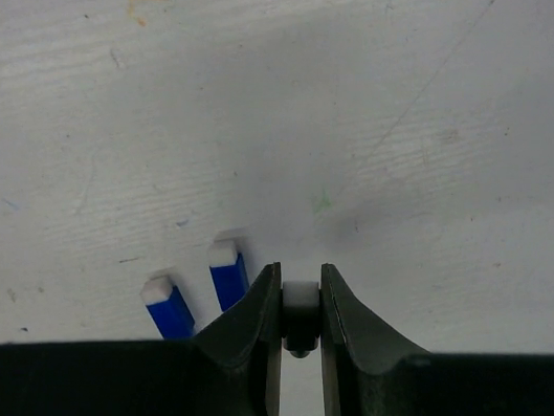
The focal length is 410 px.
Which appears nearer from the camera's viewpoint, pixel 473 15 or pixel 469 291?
pixel 473 15

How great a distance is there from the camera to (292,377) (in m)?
0.215

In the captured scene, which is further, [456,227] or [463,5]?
[456,227]

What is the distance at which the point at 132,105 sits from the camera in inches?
6.51

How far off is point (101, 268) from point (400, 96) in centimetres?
15.3

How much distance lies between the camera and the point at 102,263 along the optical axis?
195mm

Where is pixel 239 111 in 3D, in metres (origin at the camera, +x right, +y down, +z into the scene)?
(-0.015, -0.038, 0.164)

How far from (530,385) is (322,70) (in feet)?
0.463

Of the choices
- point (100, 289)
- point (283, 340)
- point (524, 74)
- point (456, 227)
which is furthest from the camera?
point (100, 289)

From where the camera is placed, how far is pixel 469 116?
15.8cm

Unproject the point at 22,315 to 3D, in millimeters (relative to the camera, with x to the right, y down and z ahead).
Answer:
(-125, 53, 209)

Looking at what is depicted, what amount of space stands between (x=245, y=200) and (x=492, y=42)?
0.115m

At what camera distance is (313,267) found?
0.619ft

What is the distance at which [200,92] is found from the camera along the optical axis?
16.2 centimetres

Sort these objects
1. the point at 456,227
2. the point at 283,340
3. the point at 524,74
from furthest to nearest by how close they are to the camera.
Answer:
1. the point at 456,227
2. the point at 524,74
3. the point at 283,340

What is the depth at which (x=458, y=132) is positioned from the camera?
0.527 feet

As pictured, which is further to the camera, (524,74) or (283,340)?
(524,74)

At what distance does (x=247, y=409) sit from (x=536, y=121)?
162 mm

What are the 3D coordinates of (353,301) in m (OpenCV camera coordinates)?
(0.020, 0.024, 0.104)

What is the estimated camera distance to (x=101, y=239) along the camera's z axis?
0.622 feet

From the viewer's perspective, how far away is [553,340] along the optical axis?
0.196m

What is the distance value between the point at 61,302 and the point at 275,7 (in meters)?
0.166

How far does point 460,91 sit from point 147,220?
141 millimetres
